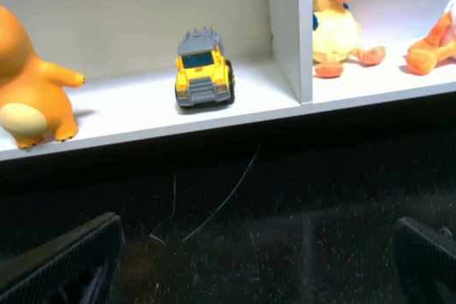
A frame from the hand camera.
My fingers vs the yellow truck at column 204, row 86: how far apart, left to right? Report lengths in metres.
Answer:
0.050 left
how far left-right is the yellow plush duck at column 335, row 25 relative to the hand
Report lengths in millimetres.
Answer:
97 right
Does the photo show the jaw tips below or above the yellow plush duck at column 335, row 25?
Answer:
below
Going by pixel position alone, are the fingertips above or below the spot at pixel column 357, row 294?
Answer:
above
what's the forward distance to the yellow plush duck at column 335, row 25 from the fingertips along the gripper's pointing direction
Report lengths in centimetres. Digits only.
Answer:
30.7
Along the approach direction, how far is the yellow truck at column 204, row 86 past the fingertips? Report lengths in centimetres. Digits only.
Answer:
21.5
